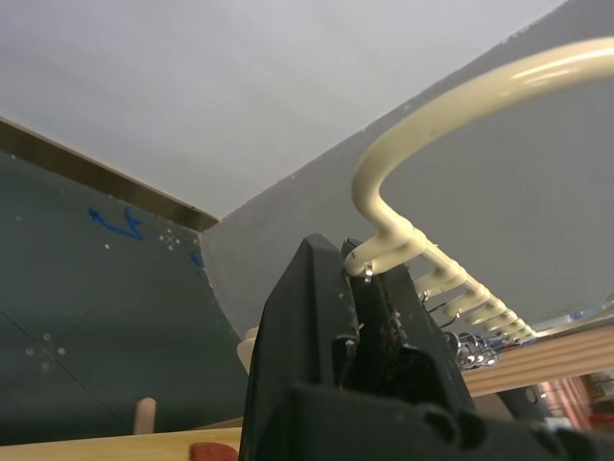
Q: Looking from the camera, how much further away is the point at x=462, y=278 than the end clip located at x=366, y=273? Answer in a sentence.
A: My estimate is 0.024 m.
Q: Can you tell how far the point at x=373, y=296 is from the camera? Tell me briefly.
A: 0.072 m or so.
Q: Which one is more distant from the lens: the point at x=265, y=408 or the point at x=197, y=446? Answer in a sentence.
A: My answer is the point at x=197, y=446.
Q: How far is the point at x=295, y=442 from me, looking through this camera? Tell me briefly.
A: Roughly 0.046 m from the viewpoint.
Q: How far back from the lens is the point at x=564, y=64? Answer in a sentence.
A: I'd say 0.062 m.
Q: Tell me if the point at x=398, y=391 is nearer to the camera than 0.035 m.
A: no
